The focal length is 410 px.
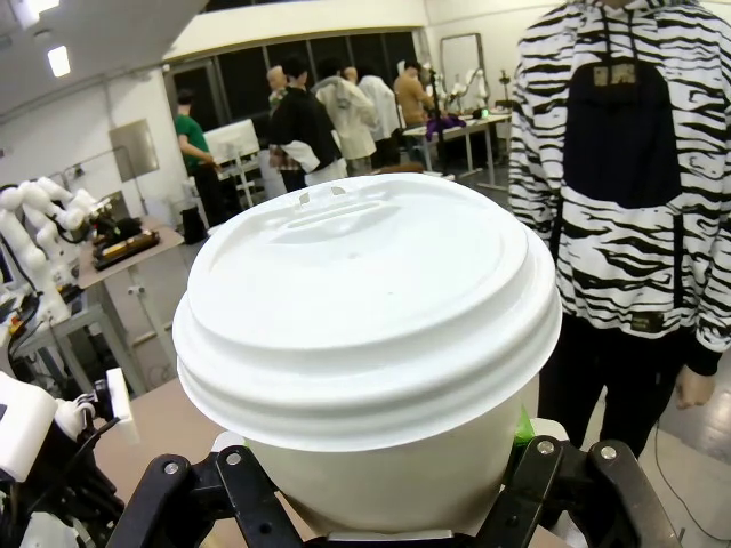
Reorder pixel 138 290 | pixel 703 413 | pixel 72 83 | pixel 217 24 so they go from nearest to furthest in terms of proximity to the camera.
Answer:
pixel 703 413, pixel 138 290, pixel 72 83, pixel 217 24

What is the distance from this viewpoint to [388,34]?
21.367 feet

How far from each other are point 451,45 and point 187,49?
4.173 m

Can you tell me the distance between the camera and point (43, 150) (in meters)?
4.518

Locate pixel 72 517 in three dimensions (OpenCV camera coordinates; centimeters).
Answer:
(-23.4, 18.7, 23.1)

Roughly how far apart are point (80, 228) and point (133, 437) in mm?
2080

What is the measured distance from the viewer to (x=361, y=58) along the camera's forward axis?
6504mm

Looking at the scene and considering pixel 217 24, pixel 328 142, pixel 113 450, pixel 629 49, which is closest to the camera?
pixel 629 49

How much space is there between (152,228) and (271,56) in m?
5.064

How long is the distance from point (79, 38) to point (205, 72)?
2.988 metres

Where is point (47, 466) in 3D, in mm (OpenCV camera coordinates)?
(-234, 135, 218)

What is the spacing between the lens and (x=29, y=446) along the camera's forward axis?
0.587 ft

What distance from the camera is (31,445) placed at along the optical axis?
18.1 cm

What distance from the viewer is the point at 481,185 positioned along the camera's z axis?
4.740 meters

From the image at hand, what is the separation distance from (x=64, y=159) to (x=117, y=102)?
116.2 cm

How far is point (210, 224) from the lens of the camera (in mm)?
4467

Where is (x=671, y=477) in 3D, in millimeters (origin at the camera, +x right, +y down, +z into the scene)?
(1181, 756, 1165)

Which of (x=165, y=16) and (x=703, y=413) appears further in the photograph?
(x=165, y=16)

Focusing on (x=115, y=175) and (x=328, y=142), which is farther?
(x=115, y=175)

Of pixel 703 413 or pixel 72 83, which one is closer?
pixel 703 413

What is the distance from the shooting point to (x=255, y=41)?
574.6 centimetres

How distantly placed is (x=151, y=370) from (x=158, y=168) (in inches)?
171.49

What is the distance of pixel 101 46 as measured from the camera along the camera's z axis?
133.92 inches
